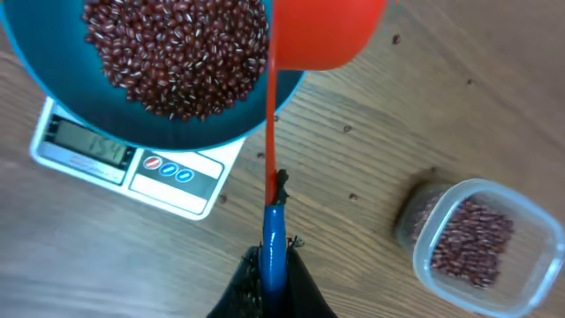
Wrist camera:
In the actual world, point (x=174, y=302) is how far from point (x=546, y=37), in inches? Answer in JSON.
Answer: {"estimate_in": 20.1}
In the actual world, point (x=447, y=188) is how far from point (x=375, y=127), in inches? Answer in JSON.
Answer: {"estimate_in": 3.6}
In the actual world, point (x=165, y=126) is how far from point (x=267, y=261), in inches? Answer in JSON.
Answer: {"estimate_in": 6.1}
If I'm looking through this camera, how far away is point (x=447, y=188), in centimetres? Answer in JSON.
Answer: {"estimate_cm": 27.7}
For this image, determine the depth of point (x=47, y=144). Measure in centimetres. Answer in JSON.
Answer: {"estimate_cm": 22.9}
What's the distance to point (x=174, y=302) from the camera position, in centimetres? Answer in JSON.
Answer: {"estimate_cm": 29.0}
